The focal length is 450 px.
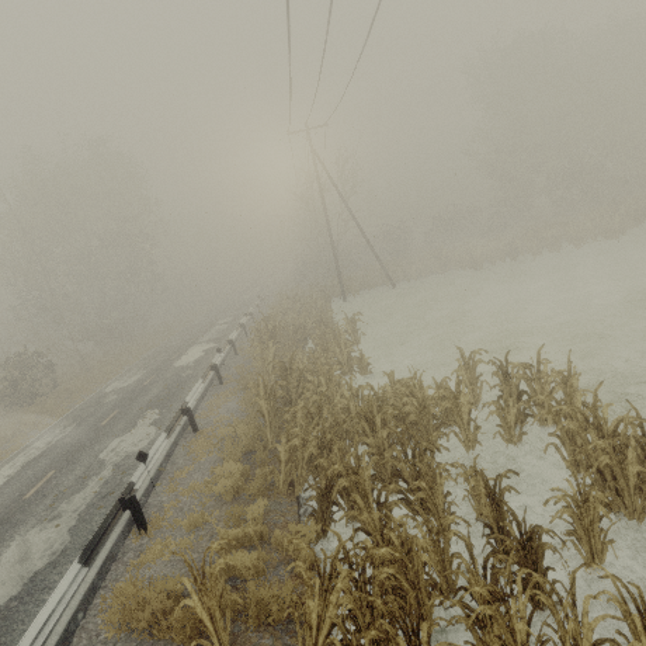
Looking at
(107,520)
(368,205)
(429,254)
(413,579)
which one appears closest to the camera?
(413,579)

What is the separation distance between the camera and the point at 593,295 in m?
18.1

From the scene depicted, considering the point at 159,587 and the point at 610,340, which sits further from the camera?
the point at 610,340

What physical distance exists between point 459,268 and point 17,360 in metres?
29.7

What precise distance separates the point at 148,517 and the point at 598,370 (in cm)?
1153

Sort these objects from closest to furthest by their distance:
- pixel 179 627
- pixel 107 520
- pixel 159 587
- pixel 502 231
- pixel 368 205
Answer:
1. pixel 179 627
2. pixel 159 587
3. pixel 107 520
4. pixel 502 231
5. pixel 368 205

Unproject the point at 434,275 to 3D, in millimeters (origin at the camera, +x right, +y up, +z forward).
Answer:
(8175, 3431, 32911)

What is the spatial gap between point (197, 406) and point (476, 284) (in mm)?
17622

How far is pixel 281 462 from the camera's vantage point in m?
9.20

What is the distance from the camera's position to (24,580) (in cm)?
827

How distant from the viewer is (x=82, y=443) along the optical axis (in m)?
15.5

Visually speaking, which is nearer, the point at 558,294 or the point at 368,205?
the point at 558,294

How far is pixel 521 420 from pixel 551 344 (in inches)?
236

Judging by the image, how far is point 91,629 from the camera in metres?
6.82

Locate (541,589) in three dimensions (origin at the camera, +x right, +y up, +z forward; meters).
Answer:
(2.62, -3.19, 5.38)

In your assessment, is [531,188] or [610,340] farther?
[531,188]

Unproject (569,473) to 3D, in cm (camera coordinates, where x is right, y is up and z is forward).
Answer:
(440, -270, 802)

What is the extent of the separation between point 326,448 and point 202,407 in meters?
8.95

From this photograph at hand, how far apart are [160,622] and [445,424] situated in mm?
6553
